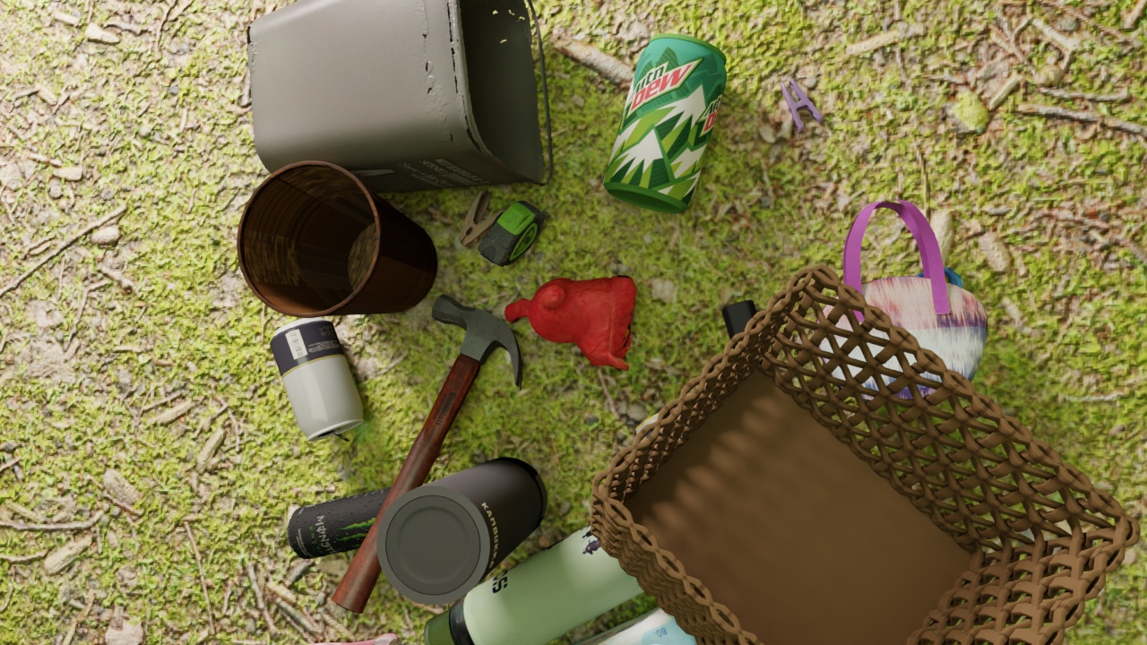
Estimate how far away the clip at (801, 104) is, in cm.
76.1
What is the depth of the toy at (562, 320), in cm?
76.6
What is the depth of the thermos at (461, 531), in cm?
69.1
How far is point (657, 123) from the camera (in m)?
0.711
